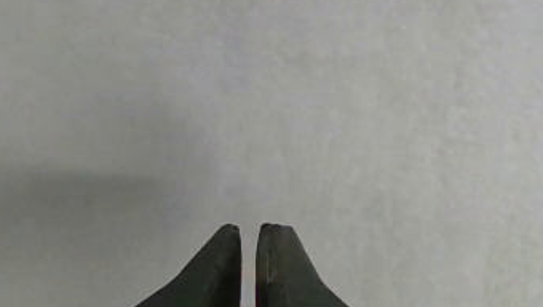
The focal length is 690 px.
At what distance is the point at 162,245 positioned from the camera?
179mm

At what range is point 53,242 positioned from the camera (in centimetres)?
16.9

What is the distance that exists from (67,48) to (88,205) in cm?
3.8

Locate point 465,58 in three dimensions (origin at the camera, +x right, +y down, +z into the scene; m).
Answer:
(0.054, -0.026, 0.190)

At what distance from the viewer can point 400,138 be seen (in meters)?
0.192

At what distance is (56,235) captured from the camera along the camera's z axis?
6.65 inches

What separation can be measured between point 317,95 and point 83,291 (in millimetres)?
78

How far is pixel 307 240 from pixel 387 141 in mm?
35

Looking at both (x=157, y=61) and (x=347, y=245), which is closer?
(x=157, y=61)

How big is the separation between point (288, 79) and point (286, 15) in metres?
0.016

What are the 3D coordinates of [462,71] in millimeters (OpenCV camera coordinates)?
(53, -23, 191)

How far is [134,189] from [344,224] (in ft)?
0.195

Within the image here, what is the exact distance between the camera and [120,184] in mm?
170

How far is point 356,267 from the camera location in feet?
0.653

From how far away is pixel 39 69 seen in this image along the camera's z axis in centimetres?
15.6

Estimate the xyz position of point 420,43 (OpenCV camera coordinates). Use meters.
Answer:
(0.040, -0.029, 0.185)

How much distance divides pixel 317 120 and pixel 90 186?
0.197 ft

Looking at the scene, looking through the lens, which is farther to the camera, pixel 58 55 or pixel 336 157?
pixel 336 157

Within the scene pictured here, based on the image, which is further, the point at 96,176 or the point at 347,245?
the point at 347,245

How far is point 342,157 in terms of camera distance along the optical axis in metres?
0.188

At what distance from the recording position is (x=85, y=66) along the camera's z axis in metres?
0.159
